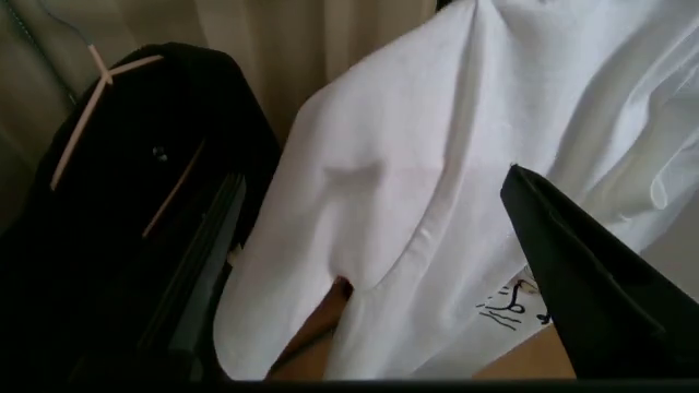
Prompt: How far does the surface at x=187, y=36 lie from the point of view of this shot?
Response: 503 millimetres.

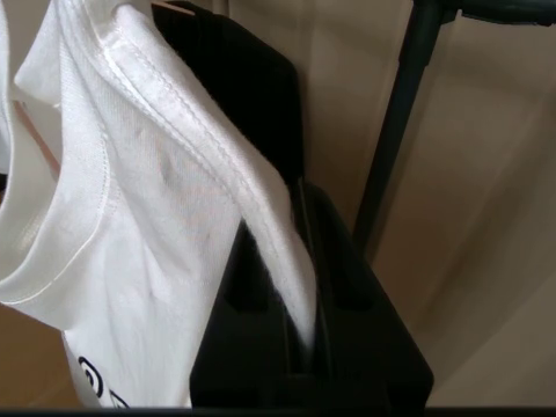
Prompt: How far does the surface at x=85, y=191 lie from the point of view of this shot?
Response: 195 millimetres.

